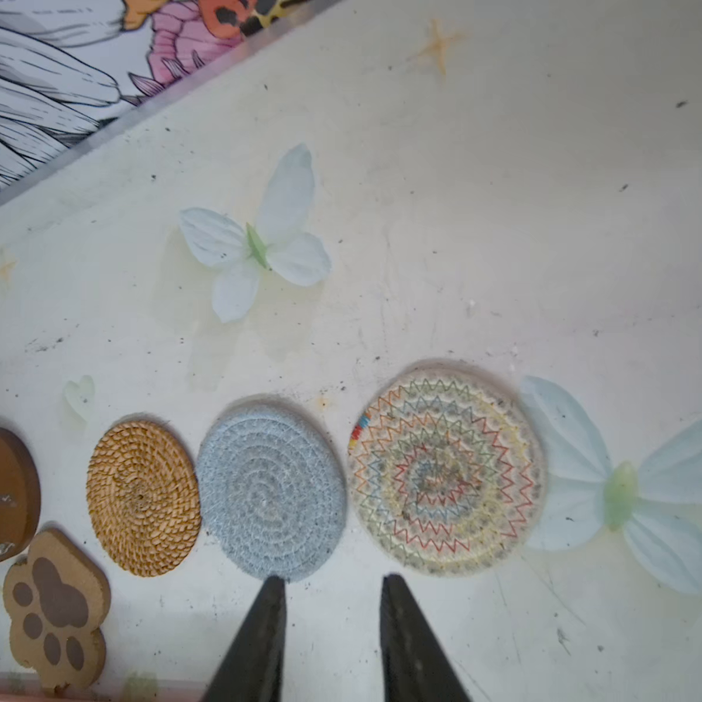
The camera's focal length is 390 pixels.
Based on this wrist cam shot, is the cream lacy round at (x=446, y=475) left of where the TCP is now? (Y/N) N
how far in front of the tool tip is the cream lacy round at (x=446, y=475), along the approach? approx. 0.105 metres
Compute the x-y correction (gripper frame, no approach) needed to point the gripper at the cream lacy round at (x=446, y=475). 0.065 metres to the right; 0.056 metres down
